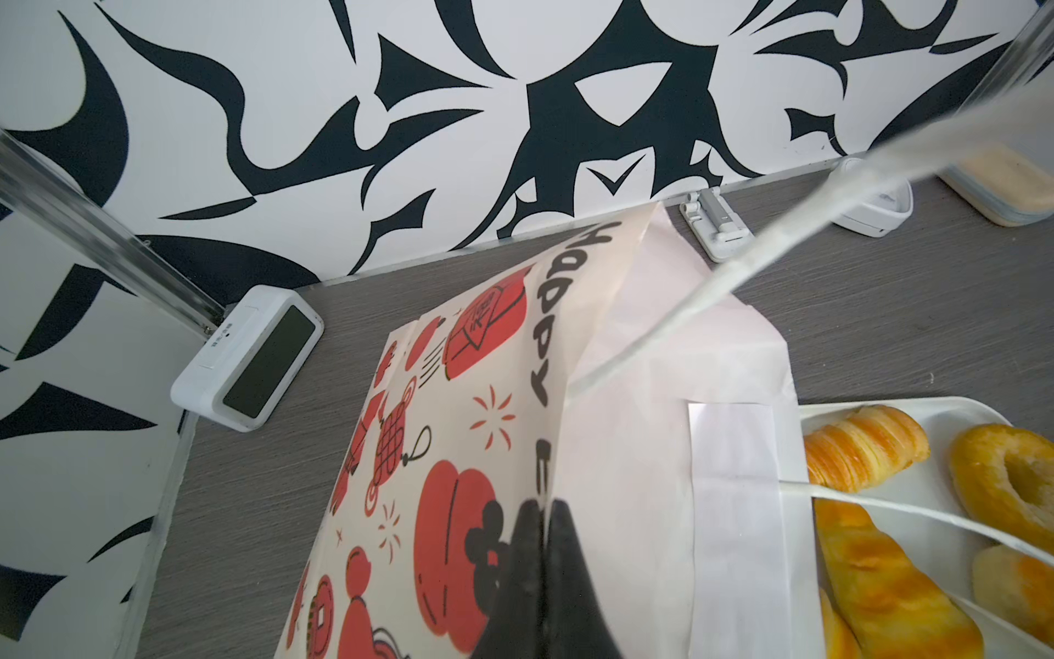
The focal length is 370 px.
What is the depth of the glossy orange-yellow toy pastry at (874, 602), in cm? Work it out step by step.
Real size ≈ 5.7 cm
Edges: (850, 626), (913, 565)
Size in pixels = √((913 − 850)² + (626 − 565)²) = 88 px
Depth = focal length × real size ÷ size in pixels = 370 × 5.7 ÷ 88 = 24.0 cm
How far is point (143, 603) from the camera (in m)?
0.317
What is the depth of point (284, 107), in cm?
36.4
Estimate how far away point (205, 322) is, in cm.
49.9
